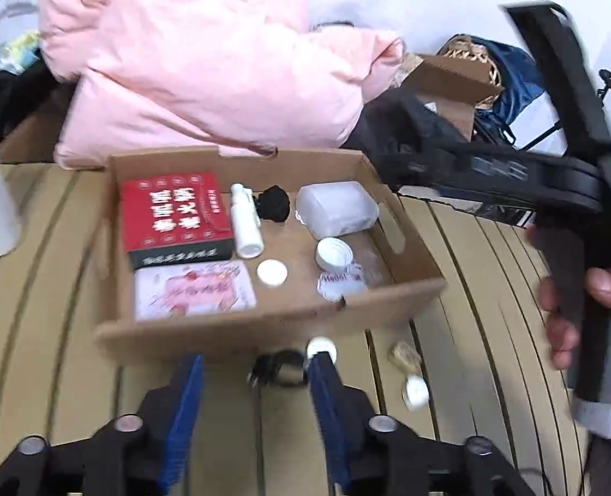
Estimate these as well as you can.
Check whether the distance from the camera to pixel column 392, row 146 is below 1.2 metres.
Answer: yes
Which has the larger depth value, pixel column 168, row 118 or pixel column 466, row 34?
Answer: pixel column 466, row 34
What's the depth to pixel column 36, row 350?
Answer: 0.215 metres
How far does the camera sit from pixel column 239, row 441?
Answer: 0.230 metres
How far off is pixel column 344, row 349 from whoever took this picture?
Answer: 0.313 metres
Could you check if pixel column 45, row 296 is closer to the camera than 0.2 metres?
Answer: no
